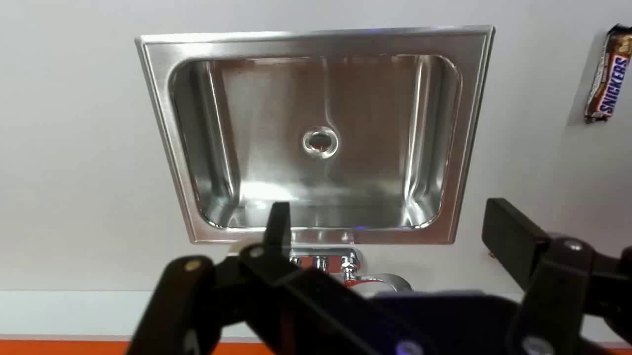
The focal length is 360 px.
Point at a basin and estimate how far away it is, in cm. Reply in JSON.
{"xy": [319, 120], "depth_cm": 65.3}
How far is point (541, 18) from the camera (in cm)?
45.9
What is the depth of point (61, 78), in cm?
53.2
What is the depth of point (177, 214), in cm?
64.9
